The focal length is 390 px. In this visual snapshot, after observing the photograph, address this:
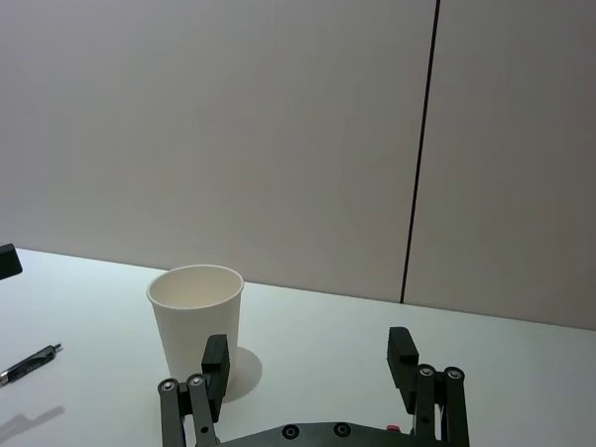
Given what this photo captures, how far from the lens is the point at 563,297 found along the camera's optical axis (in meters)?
0.492

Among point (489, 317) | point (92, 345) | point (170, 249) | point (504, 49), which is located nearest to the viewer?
point (504, 49)

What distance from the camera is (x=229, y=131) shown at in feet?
1.769

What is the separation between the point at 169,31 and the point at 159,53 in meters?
0.032

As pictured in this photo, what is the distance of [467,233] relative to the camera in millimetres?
499

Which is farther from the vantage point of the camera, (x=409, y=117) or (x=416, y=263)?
(x=416, y=263)

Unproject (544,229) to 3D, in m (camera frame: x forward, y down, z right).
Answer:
(0.470, 0.007, 0.299)

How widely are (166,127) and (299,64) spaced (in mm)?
214

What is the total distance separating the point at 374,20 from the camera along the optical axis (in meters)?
0.448

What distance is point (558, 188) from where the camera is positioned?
45.0cm

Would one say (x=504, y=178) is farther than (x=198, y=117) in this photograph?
No

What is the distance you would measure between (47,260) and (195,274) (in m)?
0.419

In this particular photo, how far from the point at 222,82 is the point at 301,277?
295mm

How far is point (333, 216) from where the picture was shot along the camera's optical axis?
21.31 inches

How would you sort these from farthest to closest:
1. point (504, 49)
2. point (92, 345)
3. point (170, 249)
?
point (170, 249) → point (92, 345) → point (504, 49)

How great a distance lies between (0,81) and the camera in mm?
602

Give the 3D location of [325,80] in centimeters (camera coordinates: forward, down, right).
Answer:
(48.4, -17.7, 3.4)

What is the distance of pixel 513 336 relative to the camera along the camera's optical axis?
0.484 metres

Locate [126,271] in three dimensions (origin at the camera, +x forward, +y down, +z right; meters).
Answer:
(0.635, 0.078, -0.281)

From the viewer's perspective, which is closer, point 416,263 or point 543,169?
point 543,169

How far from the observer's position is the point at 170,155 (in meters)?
0.575

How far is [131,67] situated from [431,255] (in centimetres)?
48.8

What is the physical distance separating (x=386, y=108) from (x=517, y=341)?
0.327m
